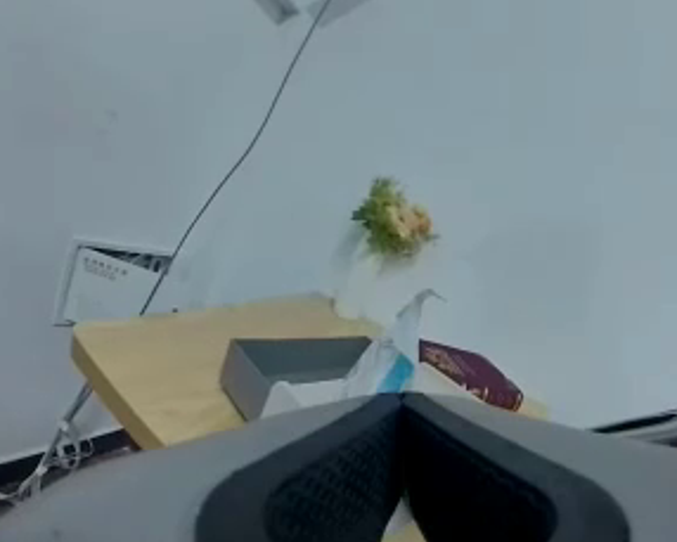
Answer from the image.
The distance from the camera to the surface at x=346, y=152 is 915 millimetres.
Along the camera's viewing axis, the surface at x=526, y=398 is 689 millimetres out.
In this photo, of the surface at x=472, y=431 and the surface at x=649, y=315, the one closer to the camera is the surface at x=472, y=431.
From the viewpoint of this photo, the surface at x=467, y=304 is 766 millimetres away.
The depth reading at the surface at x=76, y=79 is 589 millimetres.
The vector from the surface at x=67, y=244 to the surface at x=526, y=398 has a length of 1068 millimetres.
